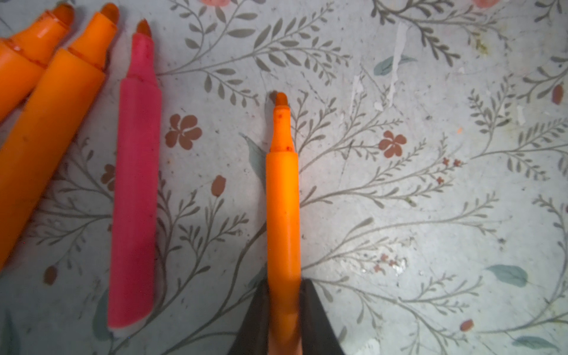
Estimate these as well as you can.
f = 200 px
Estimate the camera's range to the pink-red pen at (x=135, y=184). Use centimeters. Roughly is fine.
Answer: 8 centimeters
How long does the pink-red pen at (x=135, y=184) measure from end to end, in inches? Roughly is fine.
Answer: 5 inches
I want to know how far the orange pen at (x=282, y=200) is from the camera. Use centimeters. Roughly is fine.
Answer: 9 centimeters
